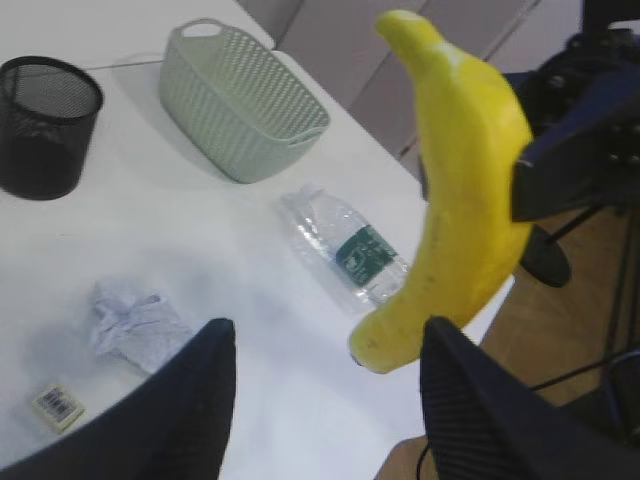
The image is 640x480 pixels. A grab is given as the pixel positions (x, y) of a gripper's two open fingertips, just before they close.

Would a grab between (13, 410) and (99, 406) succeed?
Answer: Yes

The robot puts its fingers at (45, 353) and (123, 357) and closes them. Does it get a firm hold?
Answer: No

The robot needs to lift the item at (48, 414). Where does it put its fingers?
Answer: [[28, 430], [83, 388]]

